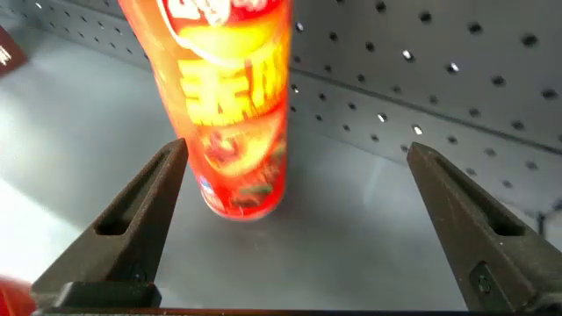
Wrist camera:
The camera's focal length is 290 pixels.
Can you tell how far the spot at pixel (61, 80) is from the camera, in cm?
about 32.0 cm

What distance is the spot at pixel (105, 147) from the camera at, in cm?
about 28.0 cm

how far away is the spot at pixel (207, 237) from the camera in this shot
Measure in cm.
about 22.2 cm

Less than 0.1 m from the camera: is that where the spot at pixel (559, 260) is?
yes

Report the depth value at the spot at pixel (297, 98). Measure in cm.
about 24.6 cm

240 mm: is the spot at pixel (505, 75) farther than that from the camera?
no

